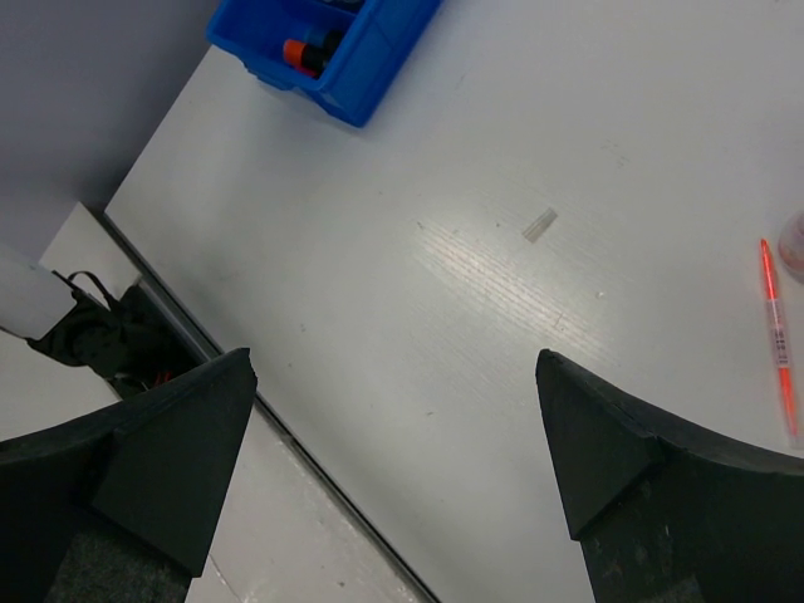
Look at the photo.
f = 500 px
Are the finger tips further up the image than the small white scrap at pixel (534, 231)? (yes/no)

no

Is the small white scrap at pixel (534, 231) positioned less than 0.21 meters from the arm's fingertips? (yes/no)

no

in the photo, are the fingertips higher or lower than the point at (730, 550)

higher

